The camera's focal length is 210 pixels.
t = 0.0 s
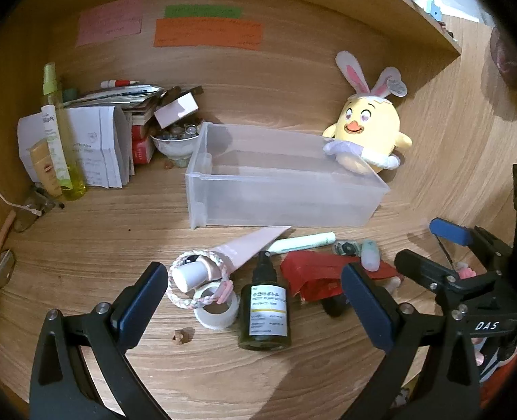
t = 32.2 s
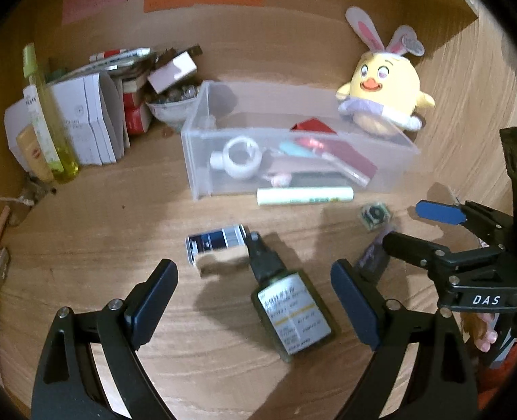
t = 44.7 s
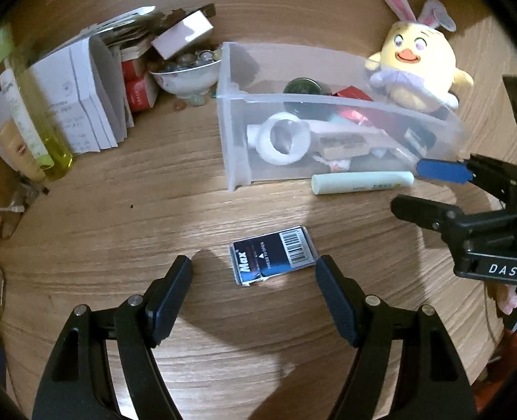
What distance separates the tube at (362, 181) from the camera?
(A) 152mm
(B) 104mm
A
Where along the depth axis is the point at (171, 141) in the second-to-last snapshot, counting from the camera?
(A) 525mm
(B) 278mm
B
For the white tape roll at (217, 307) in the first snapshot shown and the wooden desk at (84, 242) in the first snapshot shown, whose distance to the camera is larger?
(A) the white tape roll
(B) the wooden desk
B
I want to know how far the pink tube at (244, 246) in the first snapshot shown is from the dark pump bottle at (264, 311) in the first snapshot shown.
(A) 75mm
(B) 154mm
A
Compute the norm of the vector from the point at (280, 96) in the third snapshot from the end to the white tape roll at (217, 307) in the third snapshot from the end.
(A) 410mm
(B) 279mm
A
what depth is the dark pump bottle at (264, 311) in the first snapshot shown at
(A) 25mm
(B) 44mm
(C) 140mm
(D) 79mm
C
